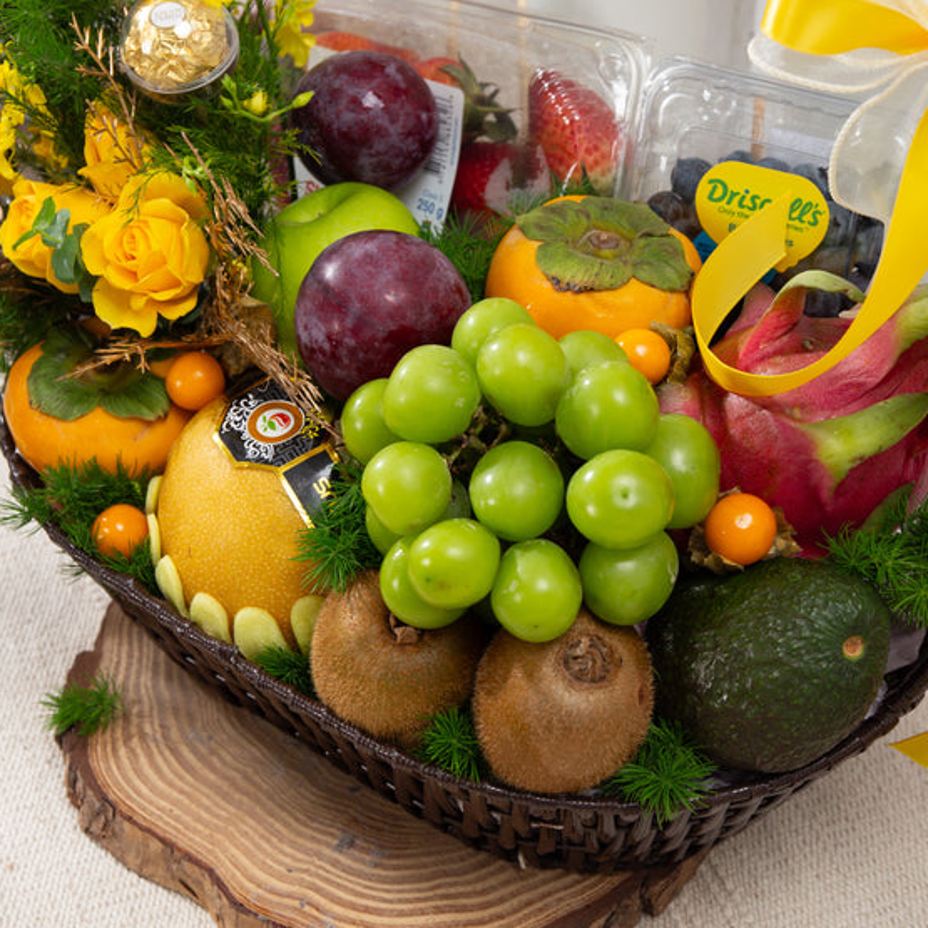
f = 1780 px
the pink dragon fruit near (845, 403) depth value:
55.7 cm
the kiwi fruit near (562, 706) depth value:
50.6 cm
the green avocado depth value:
51.4 cm
the orange persimmon near (584, 303) depth value:
60.0 cm
the plastic clamshell container near (485, 40) depth value:
74.6 cm
the surface at (826, 706) depth value:
51.6 cm
front-most of the surface at (99, 703), the surface at (925, 216):
the surface at (925, 216)
lens-to-surface at (164, 582) distance:
59.1 cm
